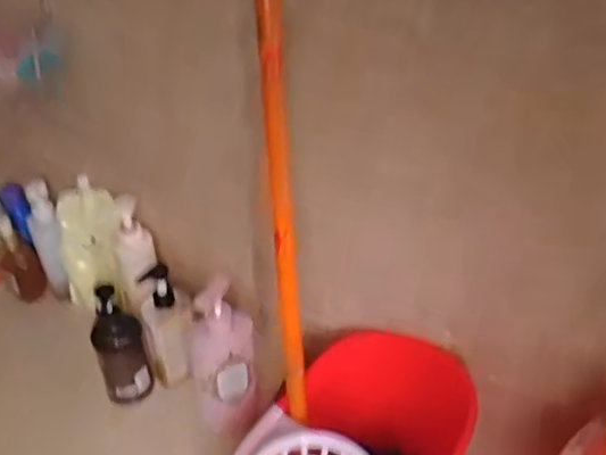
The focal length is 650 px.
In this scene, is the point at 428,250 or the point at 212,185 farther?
the point at 212,185

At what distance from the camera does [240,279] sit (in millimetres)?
1077

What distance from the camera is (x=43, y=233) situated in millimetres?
1114

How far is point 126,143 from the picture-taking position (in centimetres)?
99.8

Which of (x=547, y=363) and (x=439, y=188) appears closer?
(x=439, y=188)

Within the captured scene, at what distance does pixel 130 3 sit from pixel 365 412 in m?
0.655

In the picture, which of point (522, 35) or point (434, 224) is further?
point (434, 224)

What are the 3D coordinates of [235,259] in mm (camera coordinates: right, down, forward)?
(-109, 53, 1063)

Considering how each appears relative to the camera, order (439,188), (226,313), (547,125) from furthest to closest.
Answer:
(226,313)
(439,188)
(547,125)

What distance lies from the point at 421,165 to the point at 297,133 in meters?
0.148

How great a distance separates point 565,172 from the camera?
702 mm

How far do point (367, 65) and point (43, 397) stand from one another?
0.757 metres

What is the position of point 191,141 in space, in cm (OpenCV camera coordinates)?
(-16.3, -12.6, 95.4)

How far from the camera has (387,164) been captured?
77.4cm

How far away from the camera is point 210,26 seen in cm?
81.5

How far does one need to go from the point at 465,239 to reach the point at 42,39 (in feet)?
2.117

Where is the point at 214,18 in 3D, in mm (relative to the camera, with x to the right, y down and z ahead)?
(-110, -258, 807)

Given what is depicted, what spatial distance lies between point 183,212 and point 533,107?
57.6cm

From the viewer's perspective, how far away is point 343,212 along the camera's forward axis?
81.3 centimetres

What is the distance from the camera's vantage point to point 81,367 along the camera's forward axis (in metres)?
1.089

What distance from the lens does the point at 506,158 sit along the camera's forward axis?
715 millimetres

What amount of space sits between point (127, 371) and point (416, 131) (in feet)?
1.841

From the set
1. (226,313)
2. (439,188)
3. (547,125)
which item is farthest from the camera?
(226,313)
